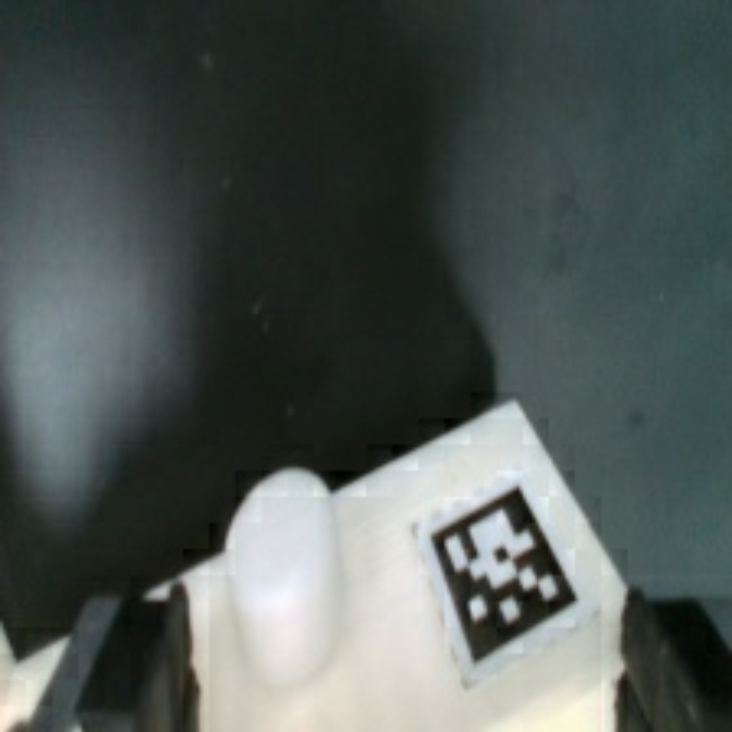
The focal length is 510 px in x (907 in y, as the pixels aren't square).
how far away is point (253, 151) from the camera in this shot
In cm, please. Answer: 9.7 centimetres.
how far away is point (648, 292) from the camera in this shot
In cm, please. Answer: 13.2 centimetres.
how far away is point (648, 315) from the camera in this shot
In cm, please. Answer: 13.4 centimetres.
how far away is point (397, 511) from the camera in this shot
In cm, please. Answer: 11.1 centimetres.
how far away is point (606, 475) from the camera in this shot
In cm, please. Answer: 14.5 centimetres.
how far away is point (397, 465) from the camera in this shot
In cm, please. Answer: 11.6 centimetres.
What depth does the camera see point (429, 243) at (cm)? Answer: 11.2 centimetres.
How far apart, point to point, are point (397, 511) and point (397, 465) (cm)? Answer: 0.8 centimetres.
